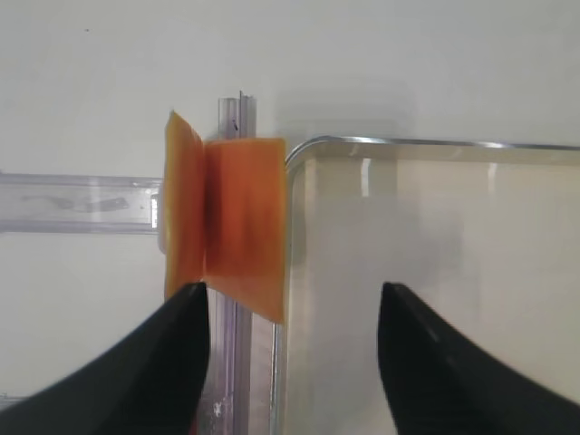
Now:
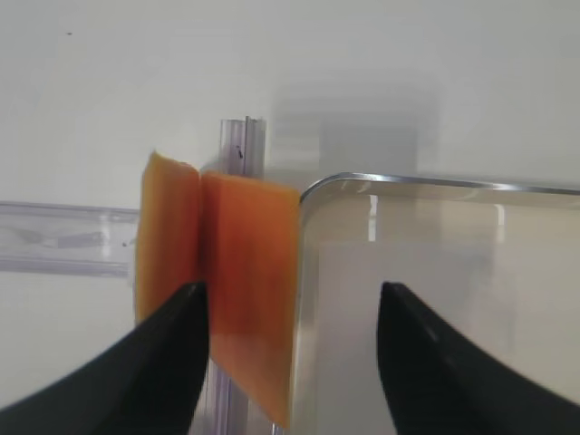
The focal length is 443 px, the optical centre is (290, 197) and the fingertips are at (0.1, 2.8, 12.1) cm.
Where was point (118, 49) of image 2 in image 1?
[128, 42]
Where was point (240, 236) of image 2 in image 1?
[238, 192]
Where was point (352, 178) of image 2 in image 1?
[337, 141]
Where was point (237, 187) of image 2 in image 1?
[235, 147]
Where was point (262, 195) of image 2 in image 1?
[255, 149]
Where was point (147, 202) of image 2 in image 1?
[170, 154]
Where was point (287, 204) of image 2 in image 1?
[277, 153]
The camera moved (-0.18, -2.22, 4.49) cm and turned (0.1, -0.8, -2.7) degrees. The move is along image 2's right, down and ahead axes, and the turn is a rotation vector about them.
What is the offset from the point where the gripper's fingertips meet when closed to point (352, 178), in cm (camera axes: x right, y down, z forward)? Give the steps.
In image 1: (337, 141)
Lens distortion: small
Corrected for the turn = (337, 141) rotated by (-0.1, 0.8, 2.7) degrees = (346, 144)
Shift in y = 144 - 178 = -34 px
Pixels from centre = 144 - 197 = -53 px
Depth = (focal length · move down - pixels from centre · move ahead) / shift = (443 · (-2.22) - (-53) · 4.49) / (-34) = (-983.46 - (-237.97)) / (-34) = -745.49 / (-34) = 21.9 cm
Right of the camera = (x - centre x) · depth / focal length = (352 - 290) · 21.9 / 443 = 3.1 cm
Down from the camera = (y - centre y) · depth / focal length = (178 - 197) · 21.9 / 443 = -0.9 cm
Offset = (right, down, depth) - fingertips = (3.1, -0.9, 21.9) - (0.1, 2.8, 12.1) = (3.0, -3.7, 9.8) cm
Would the fingertips close on that exact spot? no
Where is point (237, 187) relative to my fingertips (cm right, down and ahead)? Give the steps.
In image 1: (235, 147)
Lens distortion: small
Corrected for the turn = (235, 147) rotated by (-0.1, 0.8, 2.7) degrees = (244, 145)
Shift in y = 145 - 187 = -42 px
Pixels from centre = 145 - 197 = -52 px
Depth = (focal length · move down - pixels from centre · move ahead) / shift = (443 · (-2.22) - (-52) · 4.49) / (-42) = (-983.46 - (-233.48)) / (-42) = -749.98 / (-42) = 17.9 cm
Right of the camera = (x - centre x) · depth / focal length = (237 - 290) · 17.9 / 443 = -2.1 cm
Down from the camera = (y - centre y) · depth / focal length = (187 - 197) · 17.9 / 443 = -0.4 cm
Offset = (right, down, depth) - fingertips = (-2.1, -0.4, 17.9) - (0.1, 2.8, 12.1) = (-2.2, -3.2, 5.8) cm
Would the fingertips close on that exact spot? no
